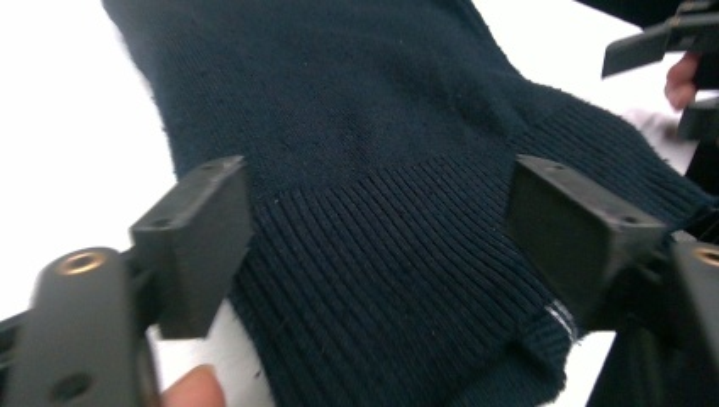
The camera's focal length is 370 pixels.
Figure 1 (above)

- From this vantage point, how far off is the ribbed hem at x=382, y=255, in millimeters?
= 145
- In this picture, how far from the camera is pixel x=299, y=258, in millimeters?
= 132
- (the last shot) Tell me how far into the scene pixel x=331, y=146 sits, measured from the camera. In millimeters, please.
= 185
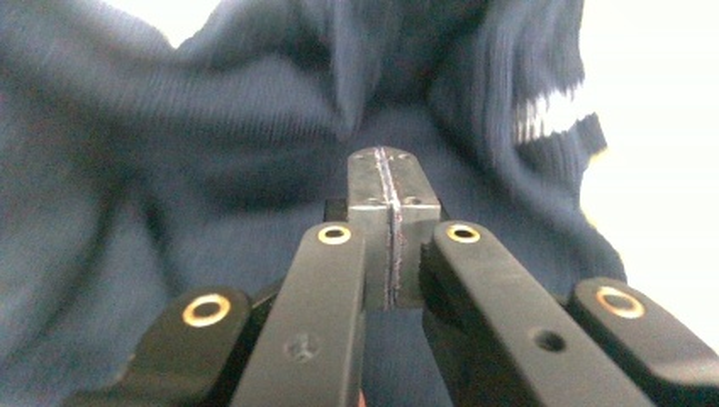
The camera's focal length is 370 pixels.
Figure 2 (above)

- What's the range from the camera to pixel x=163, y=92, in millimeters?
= 142
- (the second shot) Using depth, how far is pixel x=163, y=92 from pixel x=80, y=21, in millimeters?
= 35
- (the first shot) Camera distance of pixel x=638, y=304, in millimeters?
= 70
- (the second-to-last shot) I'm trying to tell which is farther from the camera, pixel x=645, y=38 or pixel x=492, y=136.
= pixel x=645, y=38
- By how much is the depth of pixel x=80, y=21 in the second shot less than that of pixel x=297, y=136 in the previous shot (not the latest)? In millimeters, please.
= 55
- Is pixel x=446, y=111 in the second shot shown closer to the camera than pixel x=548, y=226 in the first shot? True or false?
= False
